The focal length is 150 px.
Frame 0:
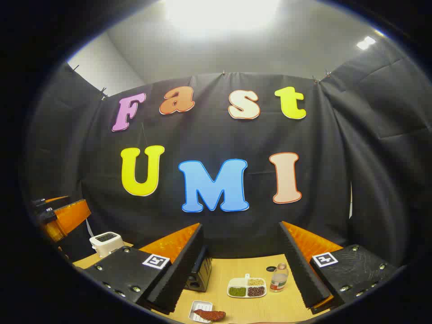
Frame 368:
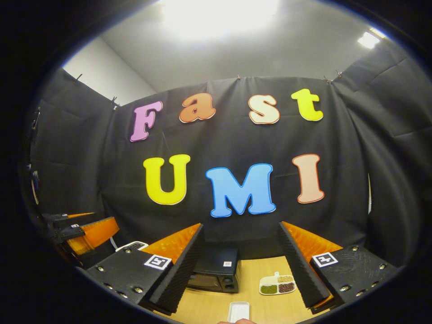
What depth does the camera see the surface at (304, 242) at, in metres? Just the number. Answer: 0.084
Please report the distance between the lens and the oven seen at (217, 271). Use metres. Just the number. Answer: 0.381
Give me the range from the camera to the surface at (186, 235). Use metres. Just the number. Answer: 0.119
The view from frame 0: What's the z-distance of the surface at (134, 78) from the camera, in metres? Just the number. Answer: 1.697
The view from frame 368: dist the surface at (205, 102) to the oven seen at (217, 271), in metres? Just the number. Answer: 0.992
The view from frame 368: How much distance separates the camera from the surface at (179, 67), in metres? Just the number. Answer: 1.705
